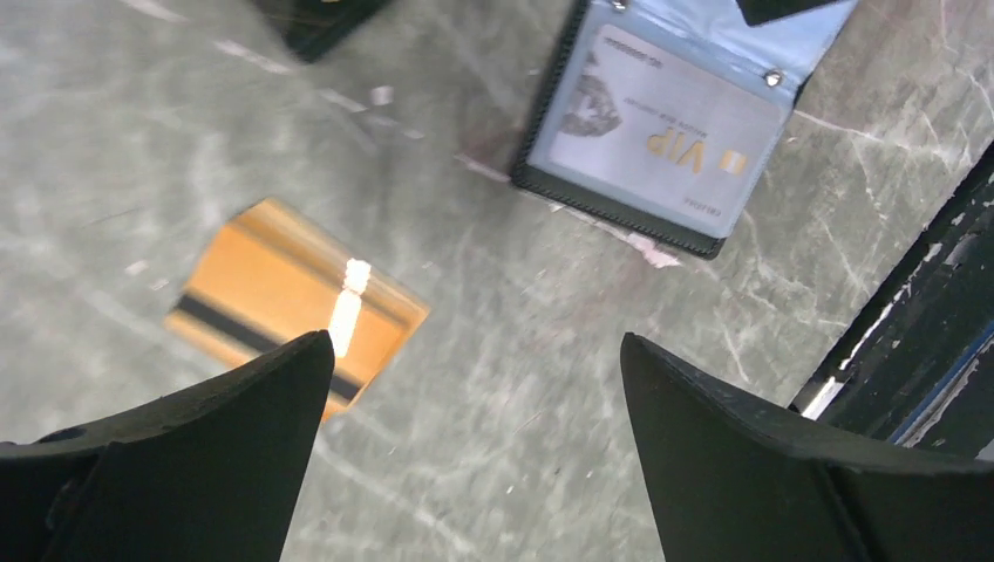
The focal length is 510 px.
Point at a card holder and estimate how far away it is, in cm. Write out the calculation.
Position in the image: (671, 84)
Edge pixels: (558, 43), (782, 130)
Size in pixels = sqrt((782 - 558)**2 + (130 - 43)**2) = 240 px
Real size ~ 10.1 cm
Distance = focal length * real size / size in pixels = 510 * 10.1 / 240 = 21.5 cm
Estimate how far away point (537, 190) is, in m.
0.214
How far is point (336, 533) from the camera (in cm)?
27.5
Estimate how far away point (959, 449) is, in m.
0.290
